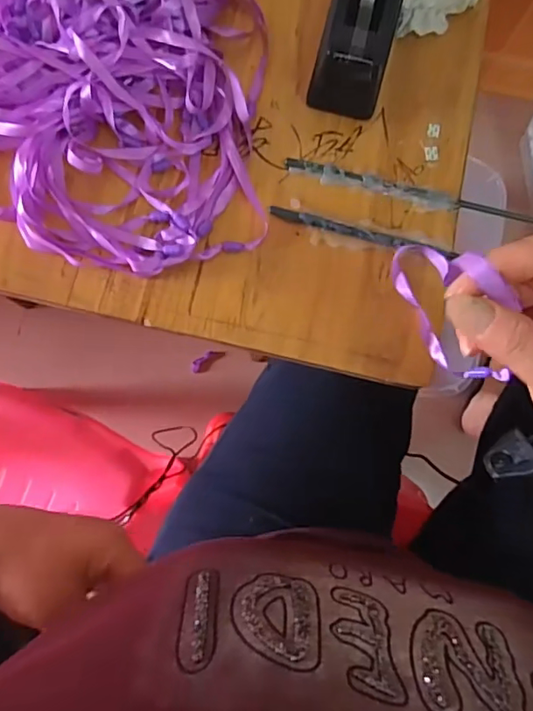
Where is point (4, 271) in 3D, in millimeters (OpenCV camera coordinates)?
(-213, -70, 421)

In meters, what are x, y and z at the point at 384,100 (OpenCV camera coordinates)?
(0.107, -0.231, 0.451)

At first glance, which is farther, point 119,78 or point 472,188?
point 472,188

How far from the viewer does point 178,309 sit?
0.422 m

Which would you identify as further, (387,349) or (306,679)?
(387,349)

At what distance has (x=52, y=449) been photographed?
2.701ft

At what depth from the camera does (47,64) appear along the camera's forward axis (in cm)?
41.5

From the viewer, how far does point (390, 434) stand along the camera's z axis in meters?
0.605

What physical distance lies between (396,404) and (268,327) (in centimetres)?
25.2

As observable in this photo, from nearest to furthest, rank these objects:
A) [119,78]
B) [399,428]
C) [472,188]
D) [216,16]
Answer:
[119,78], [216,16], [399,428], [472,188]

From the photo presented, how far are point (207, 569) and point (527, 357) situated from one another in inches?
7.05

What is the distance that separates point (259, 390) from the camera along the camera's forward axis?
1.979ft

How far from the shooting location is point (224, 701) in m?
0.207

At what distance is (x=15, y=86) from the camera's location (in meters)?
0.423

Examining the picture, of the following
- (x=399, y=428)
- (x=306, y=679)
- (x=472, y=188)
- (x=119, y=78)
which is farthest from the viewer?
(x=472, y=188)

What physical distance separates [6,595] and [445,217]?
413mm

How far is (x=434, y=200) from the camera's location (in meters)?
0.439

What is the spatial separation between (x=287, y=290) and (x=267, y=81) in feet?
0.649

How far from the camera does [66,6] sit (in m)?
0.410

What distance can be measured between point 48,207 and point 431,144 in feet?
1.100

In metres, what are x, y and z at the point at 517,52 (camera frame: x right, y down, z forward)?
(0.561, -0.675, 1.103)

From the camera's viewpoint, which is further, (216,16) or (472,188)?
(472,188)

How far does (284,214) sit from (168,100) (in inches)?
5.56
